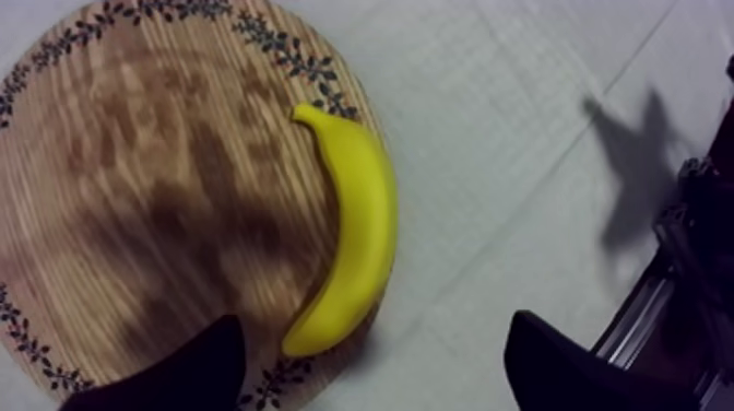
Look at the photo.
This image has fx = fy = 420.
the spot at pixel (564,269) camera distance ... 25.4 cm.
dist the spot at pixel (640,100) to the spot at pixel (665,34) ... 7.9 cm.
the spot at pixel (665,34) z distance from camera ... 27.0 cm.
